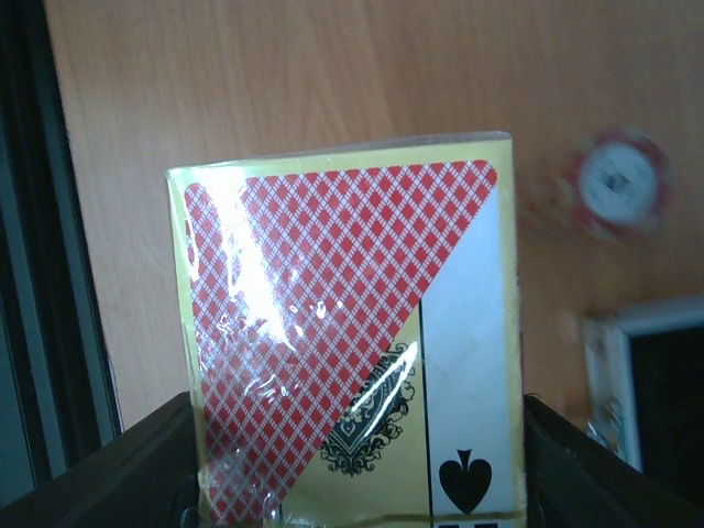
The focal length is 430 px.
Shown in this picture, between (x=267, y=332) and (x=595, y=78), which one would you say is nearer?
(x=267, y=332)

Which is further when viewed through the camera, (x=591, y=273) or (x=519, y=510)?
(x=591, y=273)

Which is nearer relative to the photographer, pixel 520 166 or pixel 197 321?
pixel 197 321

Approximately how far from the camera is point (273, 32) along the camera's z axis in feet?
0.697

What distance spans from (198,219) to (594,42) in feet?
0.743

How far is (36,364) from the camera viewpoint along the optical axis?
0.219 metres

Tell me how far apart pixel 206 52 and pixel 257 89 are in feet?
0.103

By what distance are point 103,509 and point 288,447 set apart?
0.098 ft

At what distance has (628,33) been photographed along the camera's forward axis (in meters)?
0.213

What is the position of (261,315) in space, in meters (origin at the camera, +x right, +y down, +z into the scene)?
(-0.017, 0.009, 0.078)

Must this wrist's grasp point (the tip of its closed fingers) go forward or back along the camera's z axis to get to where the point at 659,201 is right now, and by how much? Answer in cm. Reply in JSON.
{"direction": "forward", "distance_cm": 5.8}

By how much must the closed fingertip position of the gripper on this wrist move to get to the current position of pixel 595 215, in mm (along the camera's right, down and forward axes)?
(85, -51, 55)

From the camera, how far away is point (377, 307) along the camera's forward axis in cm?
7.6

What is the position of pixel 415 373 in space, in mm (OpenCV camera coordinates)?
(11, 20, 76)

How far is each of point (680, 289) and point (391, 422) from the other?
21.8 centimetres

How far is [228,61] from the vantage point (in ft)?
0.699

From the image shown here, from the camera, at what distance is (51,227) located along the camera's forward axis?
22.0 cm

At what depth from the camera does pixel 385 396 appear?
3.04 inches

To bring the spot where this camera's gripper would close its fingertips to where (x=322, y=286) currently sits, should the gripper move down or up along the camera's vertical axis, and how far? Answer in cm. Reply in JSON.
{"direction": "up", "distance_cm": 3.0}

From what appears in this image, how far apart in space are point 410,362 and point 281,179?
0.040 metres

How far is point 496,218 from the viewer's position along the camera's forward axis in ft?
0.242

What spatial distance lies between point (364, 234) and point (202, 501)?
6.0 cm

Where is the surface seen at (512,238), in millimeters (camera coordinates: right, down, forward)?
(27, -4, 74)

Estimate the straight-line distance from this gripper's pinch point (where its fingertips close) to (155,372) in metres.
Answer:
0.164

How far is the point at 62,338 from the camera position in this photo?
22.1cm
